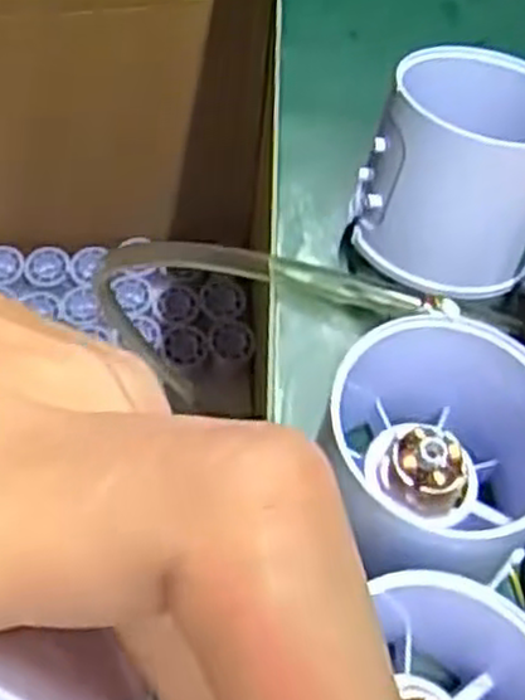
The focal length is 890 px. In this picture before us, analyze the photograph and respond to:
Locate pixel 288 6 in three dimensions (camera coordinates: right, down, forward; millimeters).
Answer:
(11, -135, 336)

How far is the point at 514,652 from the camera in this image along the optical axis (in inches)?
8.16

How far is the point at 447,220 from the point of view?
0.248 metres

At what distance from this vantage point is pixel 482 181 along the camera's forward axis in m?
0.236

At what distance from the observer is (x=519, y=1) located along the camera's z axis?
34.3 centimetres

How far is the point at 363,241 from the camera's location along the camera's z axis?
0.264 m

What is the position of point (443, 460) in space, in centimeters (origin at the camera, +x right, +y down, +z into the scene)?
(4.1, 2.4, 21.3)

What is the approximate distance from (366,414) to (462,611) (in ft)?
0.180

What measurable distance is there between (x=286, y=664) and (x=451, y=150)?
0.177 m

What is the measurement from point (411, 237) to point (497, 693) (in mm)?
115

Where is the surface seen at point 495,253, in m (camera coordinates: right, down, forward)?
(0.064, -0.027, 0.252)

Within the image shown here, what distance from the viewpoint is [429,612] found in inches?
8.42

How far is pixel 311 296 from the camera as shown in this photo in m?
0.270

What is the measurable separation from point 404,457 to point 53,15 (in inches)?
27.71

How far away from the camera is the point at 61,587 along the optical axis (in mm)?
89

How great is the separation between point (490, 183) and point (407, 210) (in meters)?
0.024

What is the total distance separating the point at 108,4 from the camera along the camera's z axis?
2.550 ft
